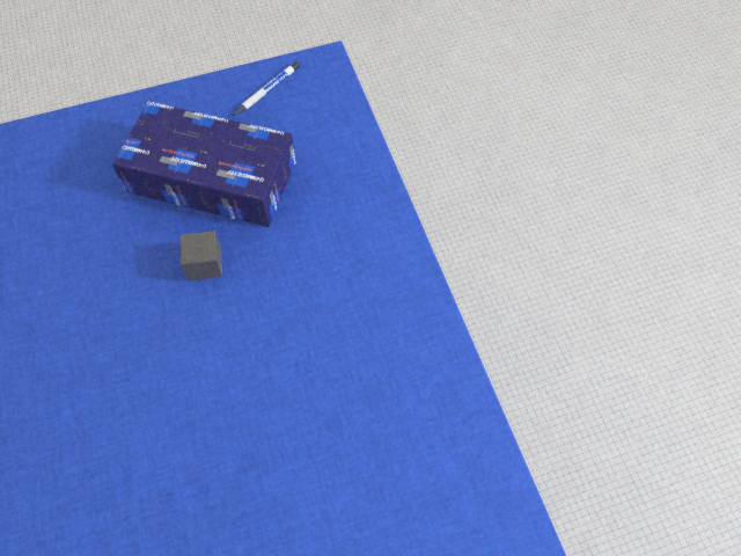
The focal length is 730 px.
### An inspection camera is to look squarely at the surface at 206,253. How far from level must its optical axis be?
90°

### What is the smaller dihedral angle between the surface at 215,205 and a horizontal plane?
90°

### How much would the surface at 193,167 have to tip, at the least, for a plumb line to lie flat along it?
90°

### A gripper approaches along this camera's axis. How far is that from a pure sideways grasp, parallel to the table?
62°

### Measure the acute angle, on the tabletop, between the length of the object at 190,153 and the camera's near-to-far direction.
74°

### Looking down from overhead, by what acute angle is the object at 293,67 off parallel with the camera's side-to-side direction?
49°

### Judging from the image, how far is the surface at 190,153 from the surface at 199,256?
4 in

